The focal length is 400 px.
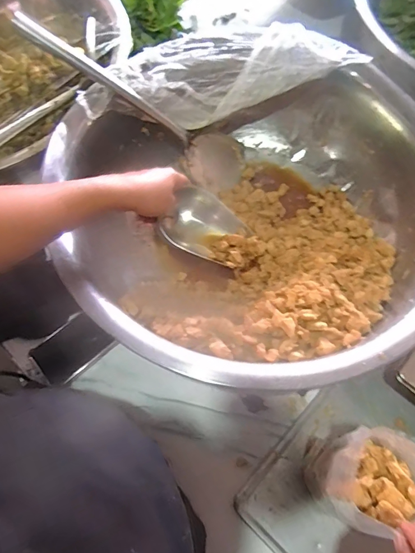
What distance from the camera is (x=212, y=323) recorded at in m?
0.492

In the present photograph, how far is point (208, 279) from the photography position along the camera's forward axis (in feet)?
2.116

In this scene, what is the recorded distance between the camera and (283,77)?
2.089 ft

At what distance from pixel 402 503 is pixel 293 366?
0.157 m

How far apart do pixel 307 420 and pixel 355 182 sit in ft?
1.330

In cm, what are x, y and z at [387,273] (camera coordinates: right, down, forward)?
(26.3, -0.5, 58.7)

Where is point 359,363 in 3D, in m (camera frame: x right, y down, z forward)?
(0.163, 0.093, 0.430)

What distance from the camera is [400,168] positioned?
2.038ft

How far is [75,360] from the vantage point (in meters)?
0.590

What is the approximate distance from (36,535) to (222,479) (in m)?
0.375

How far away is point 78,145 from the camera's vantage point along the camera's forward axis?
1.869 feet

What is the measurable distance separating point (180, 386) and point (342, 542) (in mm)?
279

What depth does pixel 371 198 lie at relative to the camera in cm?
68.0

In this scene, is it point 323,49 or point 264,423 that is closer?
point 264,423

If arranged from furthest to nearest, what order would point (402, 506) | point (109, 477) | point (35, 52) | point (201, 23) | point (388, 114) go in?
point (201, 23) > point (35, 52) > point (388, 114) > point (402, 506) > point (109, 477)

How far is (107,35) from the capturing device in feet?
2.211

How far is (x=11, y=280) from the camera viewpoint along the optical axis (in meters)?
0.671

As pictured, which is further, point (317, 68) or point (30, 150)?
point (317, 68)

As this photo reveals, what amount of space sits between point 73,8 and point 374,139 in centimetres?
65.5

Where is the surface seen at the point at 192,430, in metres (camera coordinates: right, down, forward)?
(-0.020, 0.213, 0.553)

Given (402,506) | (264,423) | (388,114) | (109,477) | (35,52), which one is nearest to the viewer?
(109,477)

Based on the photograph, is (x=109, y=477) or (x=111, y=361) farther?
(x=111, y=361)

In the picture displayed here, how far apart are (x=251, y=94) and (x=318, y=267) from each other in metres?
0.305
